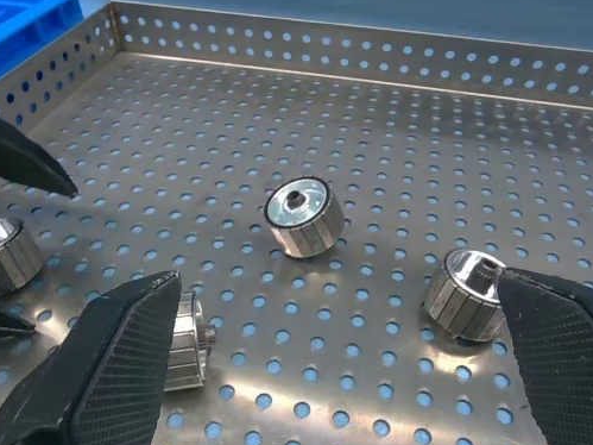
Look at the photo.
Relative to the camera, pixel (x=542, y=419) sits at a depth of 8.5 cm.
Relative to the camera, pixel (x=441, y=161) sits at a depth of 30.2 cm.
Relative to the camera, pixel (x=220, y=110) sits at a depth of 33.6 cm.
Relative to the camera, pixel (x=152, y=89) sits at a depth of 35.4 cm.
